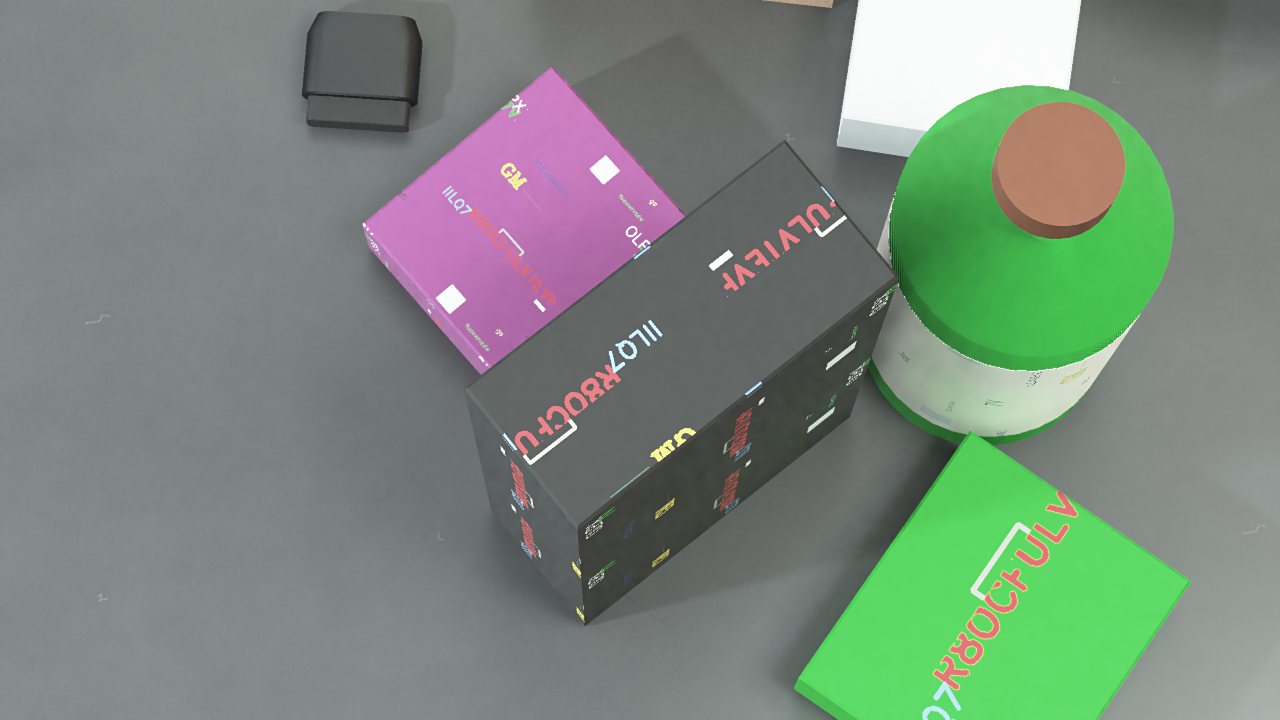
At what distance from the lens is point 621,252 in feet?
3.159

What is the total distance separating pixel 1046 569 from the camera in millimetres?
947

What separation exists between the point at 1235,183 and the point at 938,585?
0.500 ft

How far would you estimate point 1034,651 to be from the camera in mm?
943

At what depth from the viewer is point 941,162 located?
85.6 cm

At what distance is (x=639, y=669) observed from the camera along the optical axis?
970 millimetres

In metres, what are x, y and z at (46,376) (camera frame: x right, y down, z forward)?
(-0.168, 0.005, 0.985)

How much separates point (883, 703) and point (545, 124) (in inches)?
7.30

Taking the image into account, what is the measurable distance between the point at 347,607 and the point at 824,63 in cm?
20.8

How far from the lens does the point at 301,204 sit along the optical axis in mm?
996

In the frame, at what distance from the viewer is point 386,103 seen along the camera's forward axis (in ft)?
3.254

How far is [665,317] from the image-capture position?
807 millimetres

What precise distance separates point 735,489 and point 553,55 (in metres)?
0.147

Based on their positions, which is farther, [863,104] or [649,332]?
[863,104]

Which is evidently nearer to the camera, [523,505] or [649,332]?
[649,332]

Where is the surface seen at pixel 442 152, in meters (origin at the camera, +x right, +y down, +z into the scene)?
(-0.057, -0.060, 0.999)

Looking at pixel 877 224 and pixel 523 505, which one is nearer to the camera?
pixel 523 505
